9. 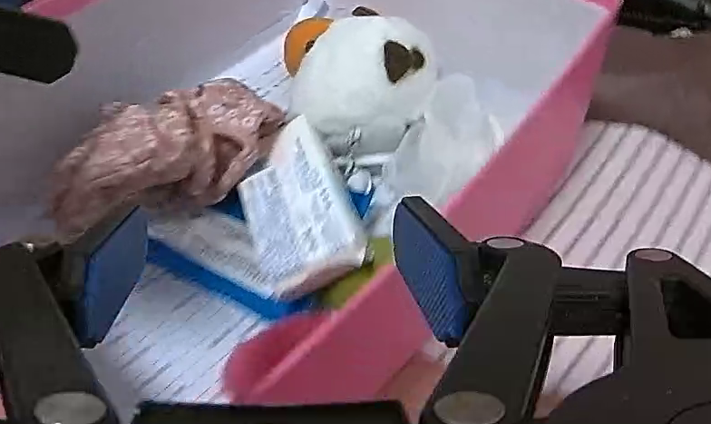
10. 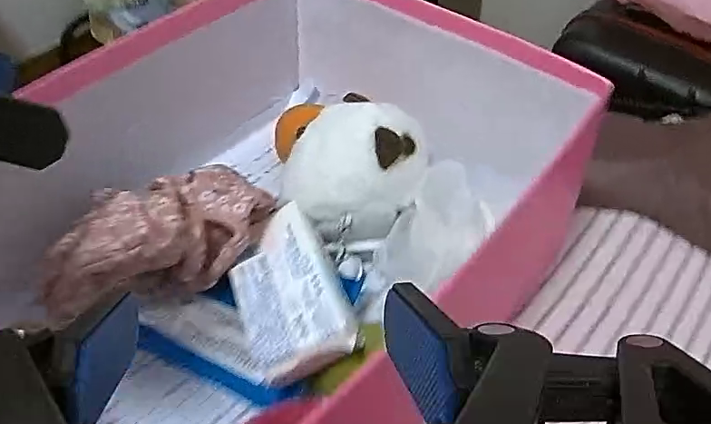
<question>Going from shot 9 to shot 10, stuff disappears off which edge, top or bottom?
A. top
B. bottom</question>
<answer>B</answer>
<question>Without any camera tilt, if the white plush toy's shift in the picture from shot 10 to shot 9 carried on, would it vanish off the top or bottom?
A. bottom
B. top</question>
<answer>B</answer>
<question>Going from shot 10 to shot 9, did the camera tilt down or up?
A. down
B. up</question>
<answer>A</answer>
